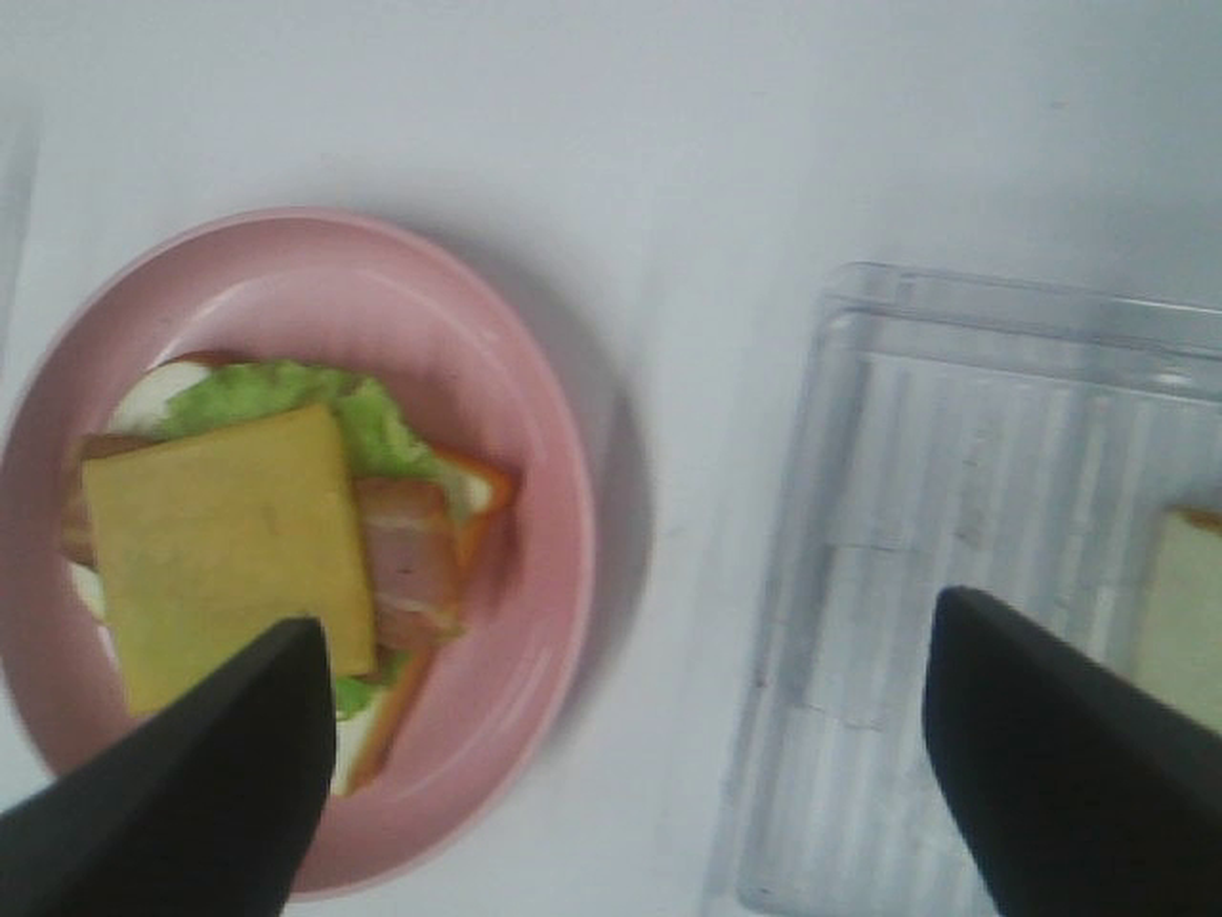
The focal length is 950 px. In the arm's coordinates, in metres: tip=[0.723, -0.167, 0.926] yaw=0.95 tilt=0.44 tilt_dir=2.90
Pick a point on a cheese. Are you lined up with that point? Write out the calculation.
Cheese: pixel (226, 533)
Spot straight below the gripper: (696, 549)
Error right in the image ≈ -0.138 m
Error up in the image ≈ 0.005 m
Image right, in the arm's axes = (cos(yaw), sin(yaw)) = (cos(0.95), sin(0.95)) = (0.582, 0.813)
Image up, in the arm's axes = (-sin(yaw), cos(yaw)) = (-0.813, 0.582)
Move = error right × image right + error up × image up = -0.138 × (0.582, 0.813) + 0.005 × (-0.813, 0.582) = (-0.084, -0.109) m
New position = tip + move = (0.723, -0.167) + (-0.084, -0.109) = (0.639, -0.276) m
Distance to move = √((-0.084)² + (-0.109)²) = 0.138 m
Lined up (within 0.02 m)? 0.138 ≥ 0.02, so no
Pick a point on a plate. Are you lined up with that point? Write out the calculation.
Plate: pixel (333, 287)
Spot straight below the gripper: (696, 549)
Error right in the image ≈ -0.115 m
Error up in the image ≈ 0.082 m
Image right, in the arm's axes = (cos(yaw), sin(yaw)) = (cos(0.95), sin(0.95)) = (0.582, 0.813)
Image up, in the arm's axes = (-sin(yaw), cos(yaw)) = (-0.813, 0.582)
Move = error right × image right + error up × image up = -0.115 × (0.582, 0.813) + 0.082 × (-0.813, 0.582) = (-0.134, -0.046) m
New position = tip + move = (0.723, -0.167) + (-0.134, -0.046) = (0.589, -0.213) m
Distance to move = √((-0.134)² + (-0.046)²) = 0.142 m
Lined up (within 0.02 m)? 0.142 ≥ 0.02, so no
